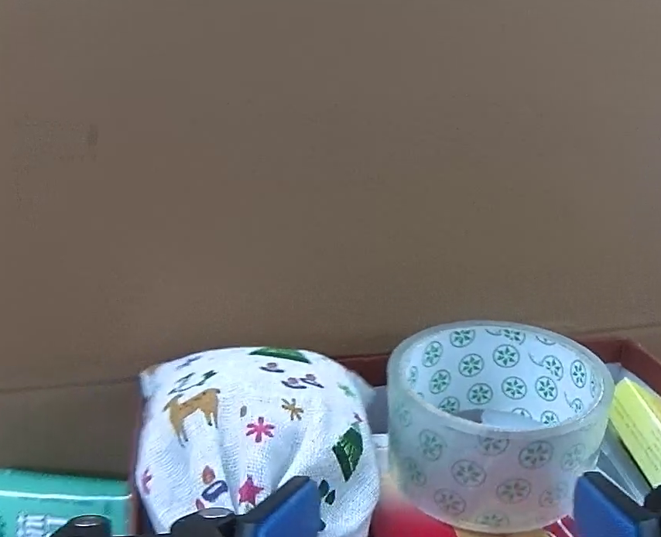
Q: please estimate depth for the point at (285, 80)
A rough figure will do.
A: 0.24 m.
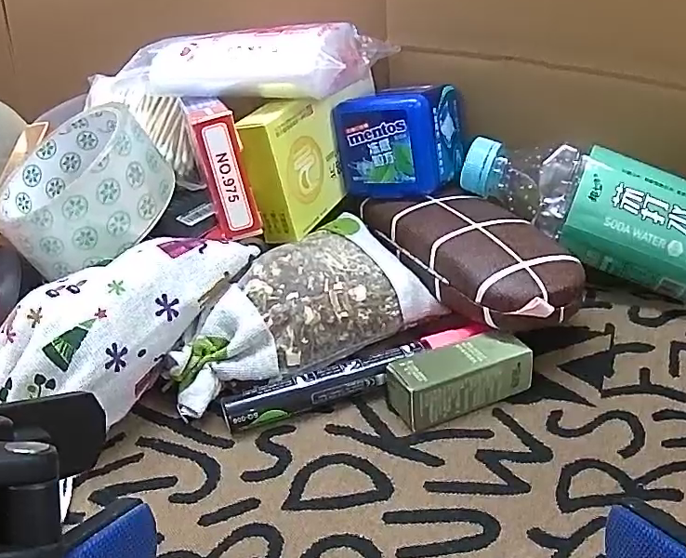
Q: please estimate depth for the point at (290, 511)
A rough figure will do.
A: 0.26 m.
